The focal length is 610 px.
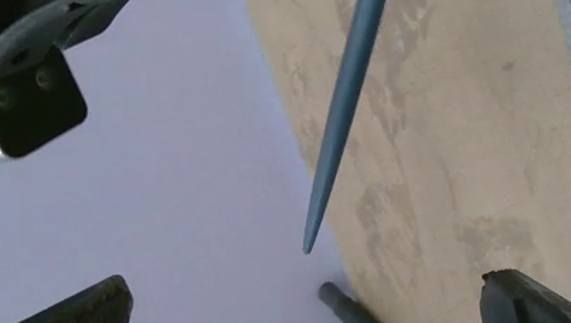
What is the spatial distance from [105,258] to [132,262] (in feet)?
0.083

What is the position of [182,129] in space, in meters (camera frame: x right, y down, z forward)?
(-0.107, -0.033, 0.659)

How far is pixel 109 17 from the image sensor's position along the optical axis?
0.202m

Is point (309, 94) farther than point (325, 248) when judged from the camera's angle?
No

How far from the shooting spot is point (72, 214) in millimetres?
606

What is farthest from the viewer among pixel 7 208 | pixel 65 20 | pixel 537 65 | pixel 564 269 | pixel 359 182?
pixel 7 208

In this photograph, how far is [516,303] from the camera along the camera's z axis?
0.131 metres

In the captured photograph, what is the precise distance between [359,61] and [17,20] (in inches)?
3.39

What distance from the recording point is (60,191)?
0.608 meters

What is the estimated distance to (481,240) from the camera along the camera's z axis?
0.413 meters

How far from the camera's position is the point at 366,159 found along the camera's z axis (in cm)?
53.0

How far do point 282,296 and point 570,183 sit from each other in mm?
381

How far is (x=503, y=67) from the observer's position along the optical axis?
351 mm

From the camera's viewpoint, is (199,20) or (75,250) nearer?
(75,250)

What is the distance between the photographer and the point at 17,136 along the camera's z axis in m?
0.220

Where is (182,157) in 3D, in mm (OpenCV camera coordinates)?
(-106, -3, 651)

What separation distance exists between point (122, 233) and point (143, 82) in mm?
159

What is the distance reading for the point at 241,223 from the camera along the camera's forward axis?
652 mm

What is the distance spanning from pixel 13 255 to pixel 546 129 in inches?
18.85

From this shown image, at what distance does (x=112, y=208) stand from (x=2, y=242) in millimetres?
100

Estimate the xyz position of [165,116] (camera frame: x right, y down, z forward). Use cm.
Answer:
(-12.4, -4.6, 65.7)

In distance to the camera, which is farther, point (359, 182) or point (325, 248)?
point (325, 248)

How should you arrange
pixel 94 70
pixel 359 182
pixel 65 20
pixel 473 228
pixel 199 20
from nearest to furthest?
1. pixel 65 20
2. pixel 473 228
3. pixel 359 182
4. pixel 94 70
5. pixel 199 20
